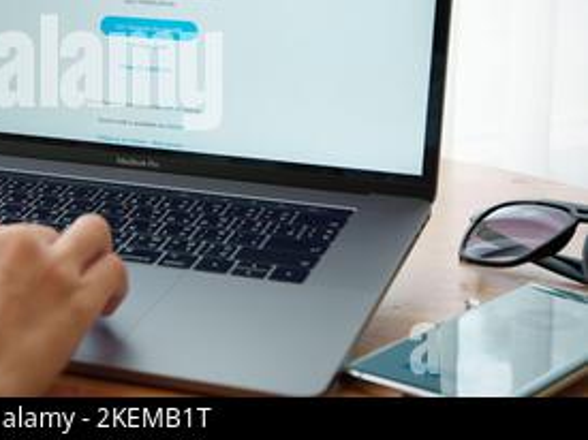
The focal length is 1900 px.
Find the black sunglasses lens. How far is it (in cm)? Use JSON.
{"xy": [516, 231], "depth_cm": 101.4}
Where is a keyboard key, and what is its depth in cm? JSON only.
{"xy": [274, 259], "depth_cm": 95.1}
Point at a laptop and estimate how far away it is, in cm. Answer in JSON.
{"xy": [159, 54], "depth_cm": 109.0}
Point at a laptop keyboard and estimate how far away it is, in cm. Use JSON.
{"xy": [120, 208], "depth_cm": 102.7}
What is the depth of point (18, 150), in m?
1.125
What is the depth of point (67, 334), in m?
0.836
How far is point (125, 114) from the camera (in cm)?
110.3
